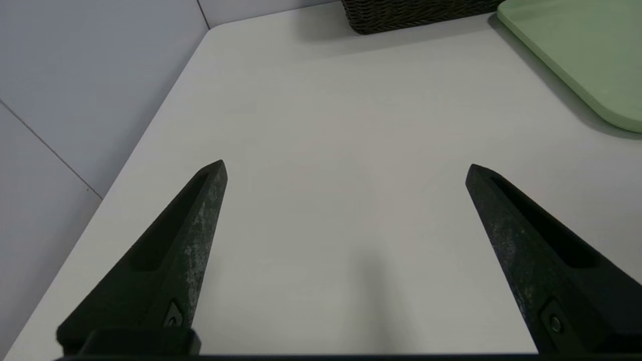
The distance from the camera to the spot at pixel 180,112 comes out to thirty-eight centimetres.
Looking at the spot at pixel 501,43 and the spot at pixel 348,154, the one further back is the spot at pixel 501,43.
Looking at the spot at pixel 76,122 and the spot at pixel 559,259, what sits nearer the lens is the spot at pixel 559,259.
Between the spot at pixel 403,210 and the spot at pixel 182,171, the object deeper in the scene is the spot at pixel 182,171.
